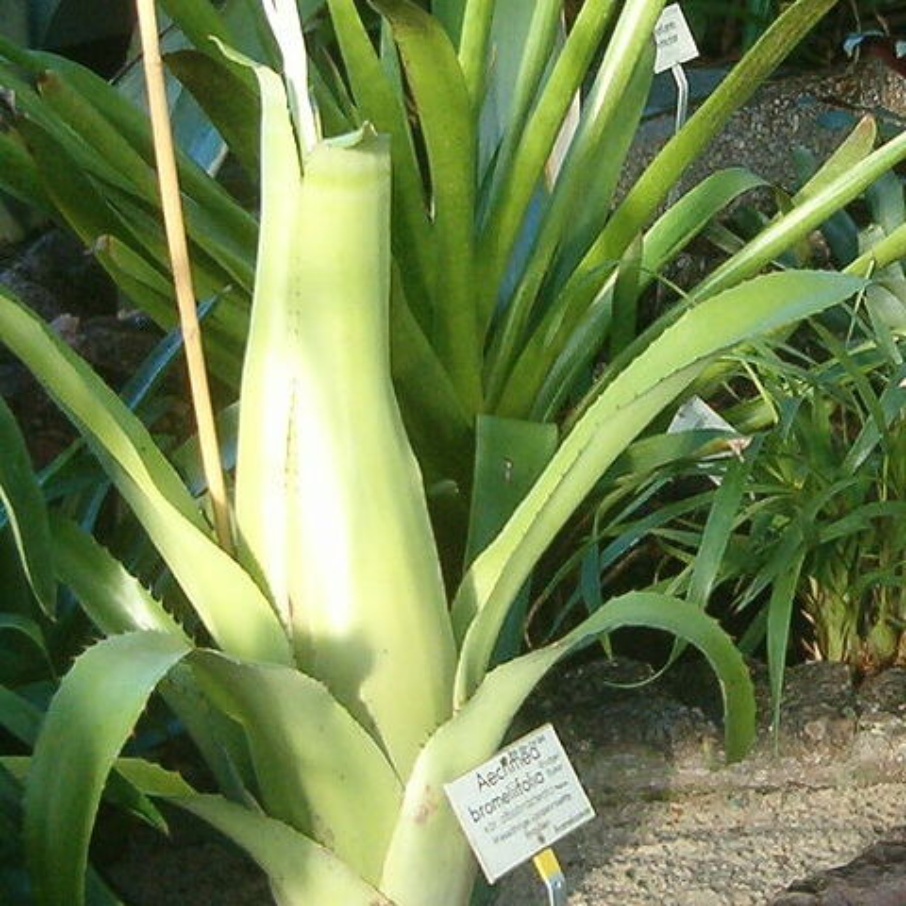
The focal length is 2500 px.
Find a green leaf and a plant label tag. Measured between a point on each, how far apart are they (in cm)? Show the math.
Green leaf: pixel (338, 444), depth ≈ 187.0 cm
Plant label tag: pixel (520, 803), depth ≈ 193.4 cm
Offset across the image ≈ 30.9 cm
Depth offset = 193.4 - 187.0 = 6.4 cm
Total distance = √(offset across the image² + depth offset²) = √(30.9² + 6.4²) = 31.6 cm
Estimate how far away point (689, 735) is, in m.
2.330
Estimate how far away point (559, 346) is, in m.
2.425
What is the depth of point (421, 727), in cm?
194.3
